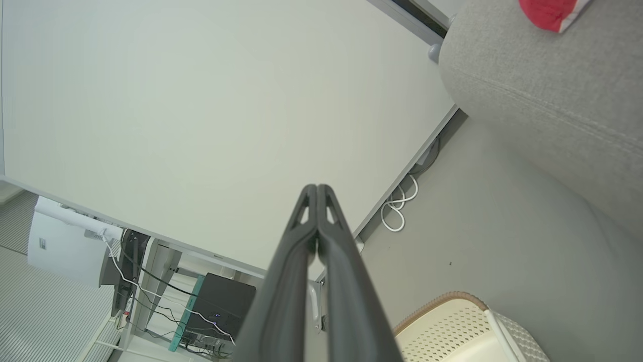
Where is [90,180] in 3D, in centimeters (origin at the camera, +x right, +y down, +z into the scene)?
(-73.9, 0.3, 76.8)

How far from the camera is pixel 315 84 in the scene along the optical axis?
0.661 metres

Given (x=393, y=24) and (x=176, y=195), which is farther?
(x=176, y=195)

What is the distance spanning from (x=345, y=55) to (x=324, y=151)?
0.892 feet

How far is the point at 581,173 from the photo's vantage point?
197 millimetres

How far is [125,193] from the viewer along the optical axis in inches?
31.47

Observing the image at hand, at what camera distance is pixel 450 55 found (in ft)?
1.177

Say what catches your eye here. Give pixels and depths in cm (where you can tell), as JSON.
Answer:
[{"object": "seat", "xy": [543, 95], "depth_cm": 20.3}, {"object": "clothing", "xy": [550, 12]}]

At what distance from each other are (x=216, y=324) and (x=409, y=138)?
1804 mm

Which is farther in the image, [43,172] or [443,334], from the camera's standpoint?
[43,172]

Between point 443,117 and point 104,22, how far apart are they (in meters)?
0.922

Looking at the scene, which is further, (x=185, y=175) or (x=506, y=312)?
(x=185, y=175)

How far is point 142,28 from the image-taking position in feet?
1.879

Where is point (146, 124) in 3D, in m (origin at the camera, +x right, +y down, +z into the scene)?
(-0.492, -0.157, 0.690)

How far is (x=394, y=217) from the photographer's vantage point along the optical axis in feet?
2.889

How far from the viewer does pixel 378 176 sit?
2.673 feet

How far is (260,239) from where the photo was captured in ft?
3.041

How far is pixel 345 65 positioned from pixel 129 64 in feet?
1.815
